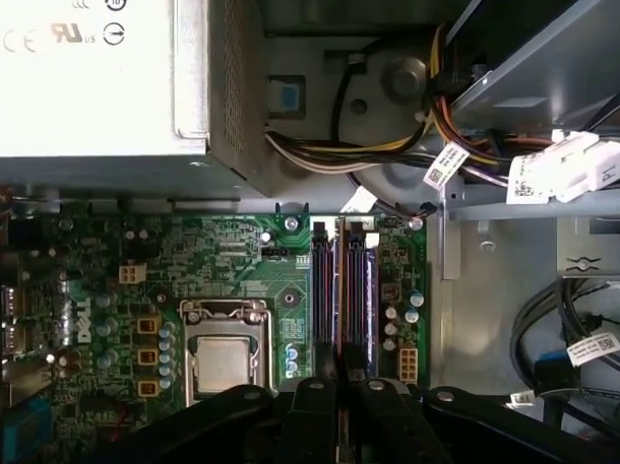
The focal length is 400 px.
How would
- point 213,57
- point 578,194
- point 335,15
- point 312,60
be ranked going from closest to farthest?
1. point 213,57
2. point 578,194
3. point 335,15
4. point 312,60

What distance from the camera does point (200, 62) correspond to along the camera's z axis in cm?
9.0

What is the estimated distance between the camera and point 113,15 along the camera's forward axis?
9.0 cm

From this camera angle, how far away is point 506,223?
0.252 metres

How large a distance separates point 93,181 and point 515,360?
0.250 m

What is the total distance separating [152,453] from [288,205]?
17.5 cm

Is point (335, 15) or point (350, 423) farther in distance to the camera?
point (335, 15)

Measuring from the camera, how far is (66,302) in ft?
0.769

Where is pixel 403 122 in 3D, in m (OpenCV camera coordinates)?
(0.056, -0.067, 0.244)

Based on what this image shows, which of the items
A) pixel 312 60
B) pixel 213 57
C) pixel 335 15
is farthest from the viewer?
pixel 312 60

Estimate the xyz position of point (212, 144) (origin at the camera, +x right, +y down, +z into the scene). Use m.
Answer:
(-0.023, -0.021, 0.095)

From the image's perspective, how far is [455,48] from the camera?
0.189 m

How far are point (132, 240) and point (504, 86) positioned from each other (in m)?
0.205

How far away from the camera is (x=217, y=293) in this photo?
23.4 cm

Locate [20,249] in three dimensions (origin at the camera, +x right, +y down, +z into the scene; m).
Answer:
(-0.156, 0.009, 0.212)

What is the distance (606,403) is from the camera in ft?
0.806

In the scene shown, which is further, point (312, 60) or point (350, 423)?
point (312, 60)

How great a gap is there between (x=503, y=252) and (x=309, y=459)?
217 mm

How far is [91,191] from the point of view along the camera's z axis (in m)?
0.190

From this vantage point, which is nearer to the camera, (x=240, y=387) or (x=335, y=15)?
(x=240, y=387)

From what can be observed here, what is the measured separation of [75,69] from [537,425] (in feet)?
0.436

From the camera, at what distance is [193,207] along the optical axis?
0.237 metres

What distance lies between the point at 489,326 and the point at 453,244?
61 millimetres
